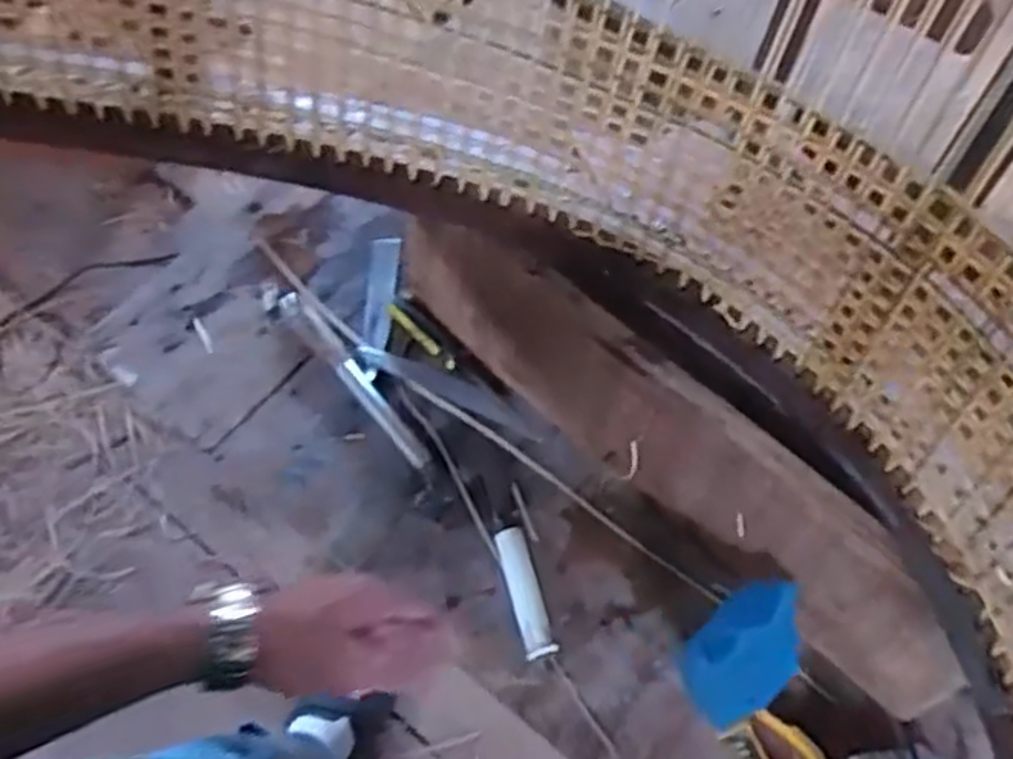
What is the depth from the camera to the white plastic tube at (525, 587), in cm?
67.2
